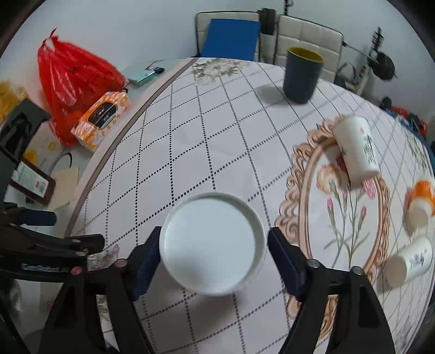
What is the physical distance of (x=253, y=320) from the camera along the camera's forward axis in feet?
0.46

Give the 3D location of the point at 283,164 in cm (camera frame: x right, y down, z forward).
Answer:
(9.5, -2.8, 21.8)

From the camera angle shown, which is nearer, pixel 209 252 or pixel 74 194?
pixel 209 252

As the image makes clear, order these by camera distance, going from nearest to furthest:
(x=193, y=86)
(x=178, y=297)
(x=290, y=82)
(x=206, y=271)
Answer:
(x=206, y=271)
(x=178, y=297)
(x=290, y=82)
(x=193, y=86)

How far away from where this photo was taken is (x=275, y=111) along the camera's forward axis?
26.3 cm

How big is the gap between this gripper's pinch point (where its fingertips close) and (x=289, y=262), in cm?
6.8

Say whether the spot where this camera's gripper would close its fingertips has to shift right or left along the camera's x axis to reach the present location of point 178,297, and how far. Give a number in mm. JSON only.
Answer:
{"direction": "left", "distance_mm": 43}

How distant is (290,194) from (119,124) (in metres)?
0.33

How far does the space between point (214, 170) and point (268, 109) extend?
0.508 feet

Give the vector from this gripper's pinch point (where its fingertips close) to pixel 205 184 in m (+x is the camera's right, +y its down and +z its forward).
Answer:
(-0.013, -0.037, 0.086)

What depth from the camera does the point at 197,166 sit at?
22.8 cm

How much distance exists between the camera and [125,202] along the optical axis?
215 millimetres

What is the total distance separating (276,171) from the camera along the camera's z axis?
0.21 metres

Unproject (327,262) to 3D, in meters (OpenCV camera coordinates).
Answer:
(0.137, 0.095, 0.156)

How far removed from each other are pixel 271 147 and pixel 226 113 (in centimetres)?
9.9

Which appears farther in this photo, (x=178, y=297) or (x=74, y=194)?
(x=74, y=194)

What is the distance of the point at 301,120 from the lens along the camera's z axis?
0.25 metres

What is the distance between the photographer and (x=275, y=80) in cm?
30.8

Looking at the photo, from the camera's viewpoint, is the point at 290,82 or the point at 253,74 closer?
the point at 290,82

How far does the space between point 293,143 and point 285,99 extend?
4.58 inches

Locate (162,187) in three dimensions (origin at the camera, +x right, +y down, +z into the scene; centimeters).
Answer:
(-7.1, 0.3, 22.0)

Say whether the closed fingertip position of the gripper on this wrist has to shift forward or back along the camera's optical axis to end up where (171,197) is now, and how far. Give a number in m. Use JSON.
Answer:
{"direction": "forward", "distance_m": 0.082}

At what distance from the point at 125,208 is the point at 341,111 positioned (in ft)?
1.45

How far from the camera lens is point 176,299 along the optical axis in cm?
15.7

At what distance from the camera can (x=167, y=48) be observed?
0.58 metres

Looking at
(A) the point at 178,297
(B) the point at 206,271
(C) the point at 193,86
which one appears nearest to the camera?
(B) the point at 206,271

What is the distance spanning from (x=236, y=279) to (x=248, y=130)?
218 mm
